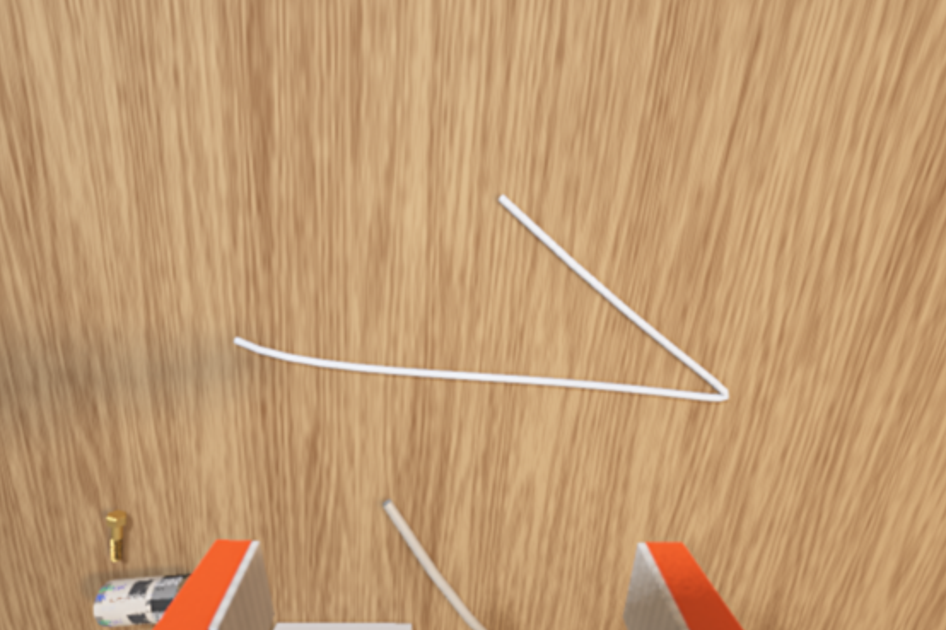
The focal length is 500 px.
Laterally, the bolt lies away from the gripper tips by nineteen centimetres to the left.
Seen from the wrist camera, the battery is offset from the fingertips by eighteen centimetres to the left.
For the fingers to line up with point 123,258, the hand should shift sixteen centimetres to the left.
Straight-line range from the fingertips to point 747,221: twenty-two centimetres.
